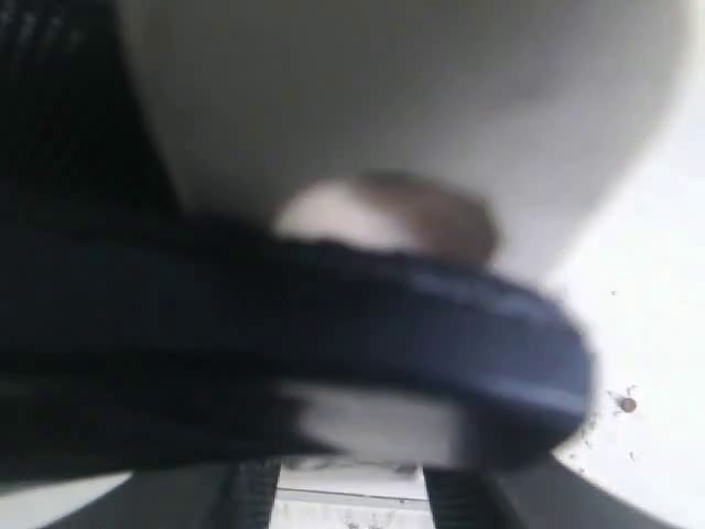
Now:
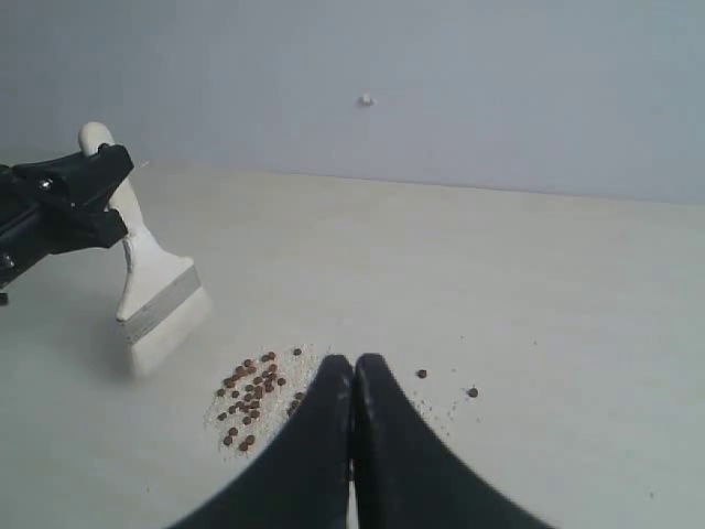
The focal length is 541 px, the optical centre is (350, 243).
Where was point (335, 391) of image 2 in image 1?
on the gripper
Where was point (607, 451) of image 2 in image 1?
out of view
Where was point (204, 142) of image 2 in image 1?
out of view
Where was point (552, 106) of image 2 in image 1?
out of view
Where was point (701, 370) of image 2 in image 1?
out of view
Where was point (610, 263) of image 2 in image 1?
out of view
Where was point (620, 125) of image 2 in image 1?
out of view
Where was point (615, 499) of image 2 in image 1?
out of view
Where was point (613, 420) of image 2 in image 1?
out of view
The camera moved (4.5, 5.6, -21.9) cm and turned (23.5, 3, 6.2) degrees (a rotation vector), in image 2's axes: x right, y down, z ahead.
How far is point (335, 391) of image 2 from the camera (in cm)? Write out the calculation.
Same point in image 1: it moves with the camera, so can't triangulate
Depth ≈ 9.7 cm
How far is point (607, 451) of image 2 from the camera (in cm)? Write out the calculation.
Same point in image 1: out of view, so can't triangulate
Depth ≈ 40.5 cm
